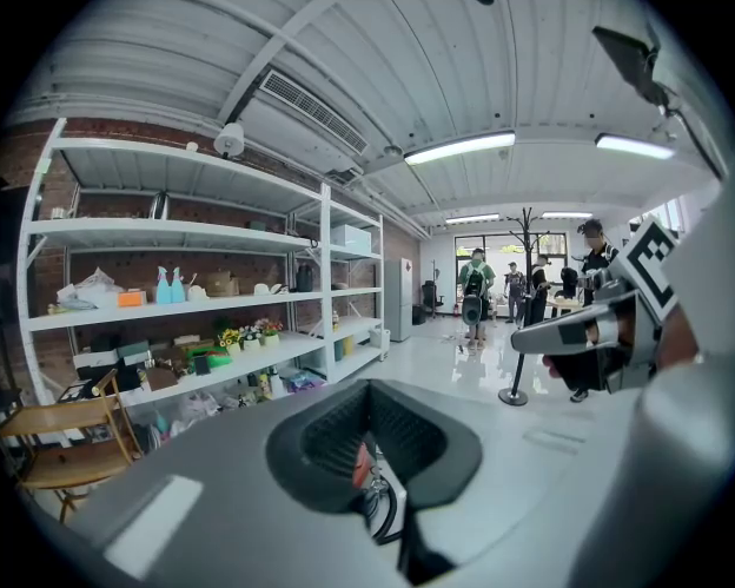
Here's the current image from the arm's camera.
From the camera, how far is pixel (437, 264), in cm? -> About 550.4 centimetres.
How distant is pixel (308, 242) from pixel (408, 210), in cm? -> Approximately 334.0 centimetres.
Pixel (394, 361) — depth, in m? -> I'd estimate 2.335 metres.
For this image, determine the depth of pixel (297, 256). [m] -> About 1.867 metres from the camera.
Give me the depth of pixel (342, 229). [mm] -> Maybe 1769 millimetres.
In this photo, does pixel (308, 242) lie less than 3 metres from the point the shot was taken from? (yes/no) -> Yes.
